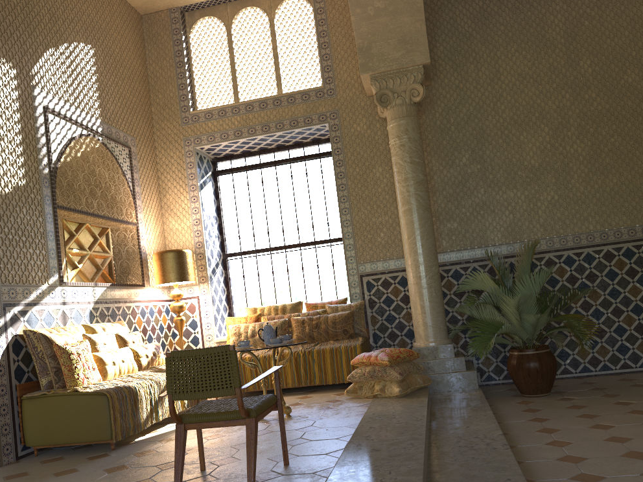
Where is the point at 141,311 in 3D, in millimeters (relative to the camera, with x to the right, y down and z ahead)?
(-3293, 1300, 10439)

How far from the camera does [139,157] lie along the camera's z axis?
1130 cm

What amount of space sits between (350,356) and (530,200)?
4362mm

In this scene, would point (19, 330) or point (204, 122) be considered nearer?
point (19, 330)

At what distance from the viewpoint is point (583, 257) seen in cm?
1024

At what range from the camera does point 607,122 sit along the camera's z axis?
1037 cm

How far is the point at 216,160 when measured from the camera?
41.9 ft

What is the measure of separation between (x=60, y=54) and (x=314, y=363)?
6.42 metres

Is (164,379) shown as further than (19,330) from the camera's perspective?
Yes

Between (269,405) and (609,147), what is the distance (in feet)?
27.2

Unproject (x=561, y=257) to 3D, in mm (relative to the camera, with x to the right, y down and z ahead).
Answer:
(4297, 300, 10317)

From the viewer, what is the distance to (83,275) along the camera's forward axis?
367 inches

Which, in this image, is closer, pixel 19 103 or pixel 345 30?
pixel 19 103

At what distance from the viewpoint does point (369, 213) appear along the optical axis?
11.1 metres

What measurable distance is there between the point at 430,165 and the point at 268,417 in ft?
18.7

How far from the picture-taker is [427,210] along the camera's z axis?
1002cm

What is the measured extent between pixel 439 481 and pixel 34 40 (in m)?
8.19

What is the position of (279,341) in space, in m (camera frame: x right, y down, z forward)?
(-0.55, 1.34, 7.55)

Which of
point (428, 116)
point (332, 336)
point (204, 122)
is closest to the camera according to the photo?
point (332, 336)

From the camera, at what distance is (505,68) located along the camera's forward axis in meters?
10.8

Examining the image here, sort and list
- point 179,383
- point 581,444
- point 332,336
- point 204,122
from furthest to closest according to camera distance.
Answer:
point 204,122 → point 332,336 → point 581,444 → point 179,383

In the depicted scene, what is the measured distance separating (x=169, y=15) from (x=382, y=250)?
667cm

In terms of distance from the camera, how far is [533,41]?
35.3ft
